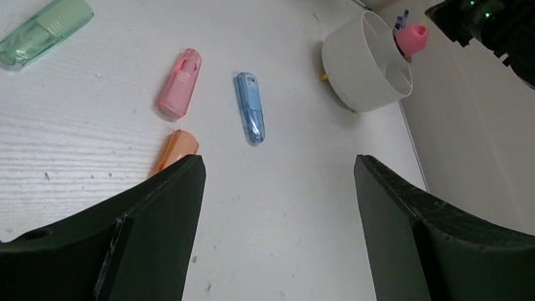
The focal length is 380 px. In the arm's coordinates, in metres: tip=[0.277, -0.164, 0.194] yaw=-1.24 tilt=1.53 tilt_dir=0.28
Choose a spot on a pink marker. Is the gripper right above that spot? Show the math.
Pink marker: at (176, 94)
Spot straight below the gripper: (81, 254)
Gap right in the picture: about 0.037 m
Gap up in the picture: about 0.150 m
Picture right, in the arm's axes = (cos(yaw), sin(yaw)) = (cos(-1.24), sin(-1.24)) = (0.325, -0.946)
Picture up, in the arm's axes = (-sin(yaw), cos(yaw)) = (0.946, 0.325)
Move = gap right * picture right + gap up * picture up = 0.037 * (0.325, -0.946) + 0.150 * (0.946, 0.325) = (0.154, 0.014) m
Goal = tip + move = (0.277, -0.164) + (0.154, 0.014) = (0.431, -0.150) m
Length of the move = sqrt(0.154^2 + 0.014^2) = 0.155 m
Lined up (within 0.02 m)? 0.155 >= 0.02, so no
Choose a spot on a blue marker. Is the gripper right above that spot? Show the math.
Blue marker: at (248, 93)
Spot straight below the gripper: (81, 254)
Gap right in the picture: about 0.119 m
Gap up in the picture: about 0.200 m
Picture right, in the arm's axes = (cos(yaw), sin(yaw)) = (cos(-1.24), sin(-1.24)) = (0.325, -0.946)
Picture up, in the arm's axes = (-sin(yaw), cos(yaw)) = (0.946, 0.325)
Move = gap right * picture right + gap up * picture up = 0.119 * (0.325, -0.946) + 0.200 * (0.946, 0.325) = (0.228, -0.048) m
Goal = tip + move = (0.277, -0.164) + (0.228, -0.048) = (0.505, -0.212) m
Length of the move = sqrt(0.228^2 + (-0.048)^2) = 0.233 m
Lined up (within 0.02 m)? 0.233 >= 0.02, so no
